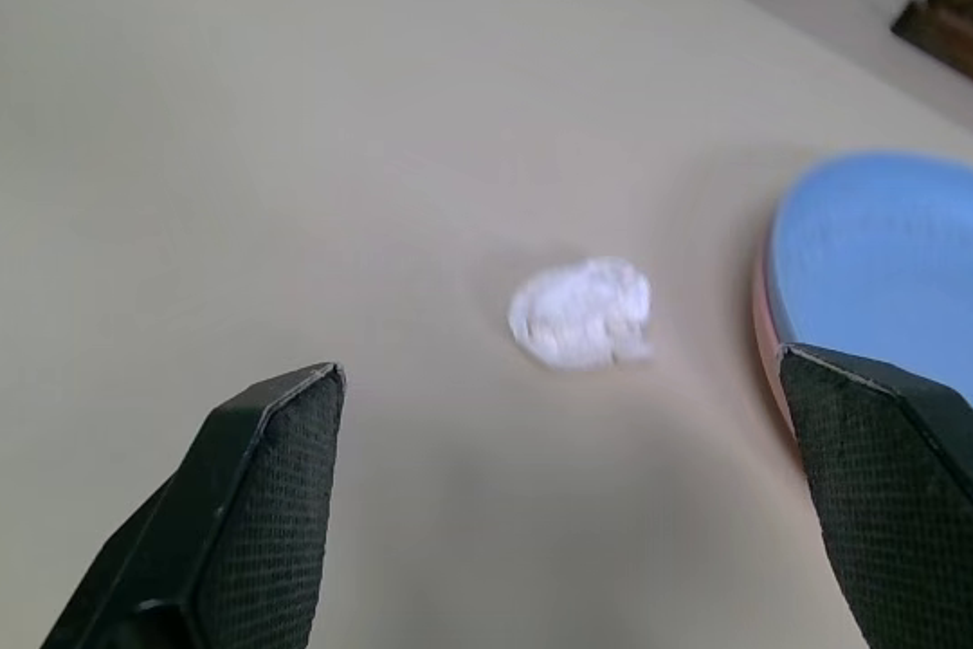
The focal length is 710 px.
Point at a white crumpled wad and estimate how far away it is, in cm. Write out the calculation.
Pixel: (584, 310)
Edges: (510, 327), (649, 303)
Size in pixels = √((649 − 510)² + (327 − 303)²) = 141 px
Physical size ≈ 4.2 cm
Distance = focal length × physical size ÷ size in pixels = 710 × 4.2 ÷ 141 = 21.1 cm
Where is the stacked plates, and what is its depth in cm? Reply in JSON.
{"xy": [934, 280], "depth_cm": 26.7}
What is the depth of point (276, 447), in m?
0.075
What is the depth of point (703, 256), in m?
0.259
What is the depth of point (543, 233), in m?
0.246
